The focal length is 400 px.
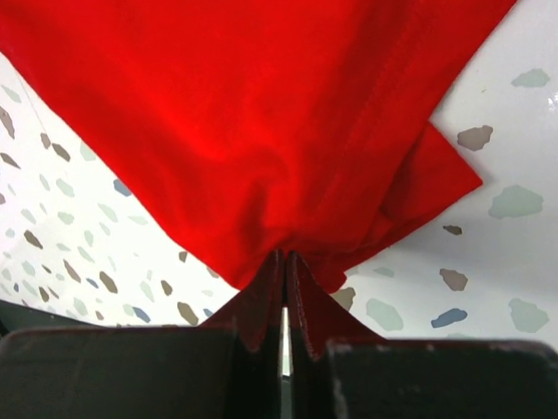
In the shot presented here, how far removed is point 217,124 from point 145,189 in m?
0.06

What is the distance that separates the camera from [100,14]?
0.538 ft

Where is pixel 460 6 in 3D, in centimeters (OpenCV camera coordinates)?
(4.9, -5.4, 10.3)

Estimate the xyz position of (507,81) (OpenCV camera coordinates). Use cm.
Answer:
(6.4, -3.6, 10.7)

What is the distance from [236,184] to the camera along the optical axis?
6.70 inches

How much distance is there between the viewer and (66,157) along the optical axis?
22.8cm

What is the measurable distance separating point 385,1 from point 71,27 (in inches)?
5.55

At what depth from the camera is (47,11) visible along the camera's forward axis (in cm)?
17.8

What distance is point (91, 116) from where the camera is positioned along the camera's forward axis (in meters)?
0.19

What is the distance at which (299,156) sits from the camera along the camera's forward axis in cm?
14.5

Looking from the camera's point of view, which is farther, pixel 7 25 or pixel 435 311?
pixel 7 25

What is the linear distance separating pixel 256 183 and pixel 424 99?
0.246 feet

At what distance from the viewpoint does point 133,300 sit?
27.2 centimetres

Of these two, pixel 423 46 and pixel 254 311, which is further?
pixel 423 46

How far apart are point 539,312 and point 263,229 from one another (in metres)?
0.11

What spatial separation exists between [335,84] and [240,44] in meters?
0.04

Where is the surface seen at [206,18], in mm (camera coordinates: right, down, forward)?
(-26, -69, 142)

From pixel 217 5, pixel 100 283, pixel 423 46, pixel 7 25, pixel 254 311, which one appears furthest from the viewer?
pixel 100 283

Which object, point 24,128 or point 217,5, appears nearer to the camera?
point 217,5

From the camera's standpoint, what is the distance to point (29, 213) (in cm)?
28.3

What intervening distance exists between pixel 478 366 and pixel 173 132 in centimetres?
16.4

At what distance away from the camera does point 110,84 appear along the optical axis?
7.15 inches

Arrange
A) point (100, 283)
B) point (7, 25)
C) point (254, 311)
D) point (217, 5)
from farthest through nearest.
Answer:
point (100, 283) → point (7, 25) → point (217, 5) → point (254, 311)
